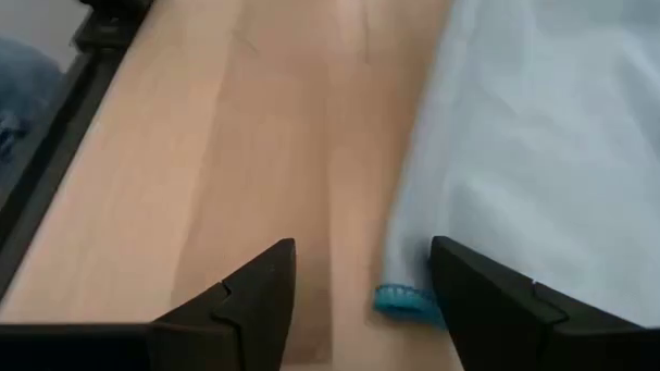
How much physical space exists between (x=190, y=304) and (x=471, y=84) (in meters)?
0.15

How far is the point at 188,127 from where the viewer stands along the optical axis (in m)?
0.14

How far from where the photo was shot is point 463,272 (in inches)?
3.32

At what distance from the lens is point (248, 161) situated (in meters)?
0.13

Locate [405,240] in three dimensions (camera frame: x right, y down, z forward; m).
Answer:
(0.025, 0.018, 0.116)

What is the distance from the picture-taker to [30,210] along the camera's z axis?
0.366ft

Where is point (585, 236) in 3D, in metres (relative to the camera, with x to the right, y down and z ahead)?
(0.092, 0.018, 0.126)

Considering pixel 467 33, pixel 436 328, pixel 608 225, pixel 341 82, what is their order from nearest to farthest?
pixel 436 328 < pixel 608 225 < pixel 341 82 < pixel 467 33

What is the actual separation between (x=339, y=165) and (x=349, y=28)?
0.305 ft

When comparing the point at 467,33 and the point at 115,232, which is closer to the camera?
the point at 115,232

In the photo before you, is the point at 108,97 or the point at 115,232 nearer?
the point at 115,232

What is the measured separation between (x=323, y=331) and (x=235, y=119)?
0.09m

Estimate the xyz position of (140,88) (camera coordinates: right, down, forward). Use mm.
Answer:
(-80, -41, 147)

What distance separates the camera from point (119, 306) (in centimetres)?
9.8

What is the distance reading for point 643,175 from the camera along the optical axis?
144mm

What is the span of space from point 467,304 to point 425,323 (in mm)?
26

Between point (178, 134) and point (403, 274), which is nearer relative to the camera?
point (403, 274)

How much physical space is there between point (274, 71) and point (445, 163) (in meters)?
0.09

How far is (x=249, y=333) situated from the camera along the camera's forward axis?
6.3 centimetres

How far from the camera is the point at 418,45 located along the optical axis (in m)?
0.19

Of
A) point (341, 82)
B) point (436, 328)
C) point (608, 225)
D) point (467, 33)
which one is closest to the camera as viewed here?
point (436, 328)

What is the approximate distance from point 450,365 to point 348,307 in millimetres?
33

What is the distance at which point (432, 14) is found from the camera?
207mm
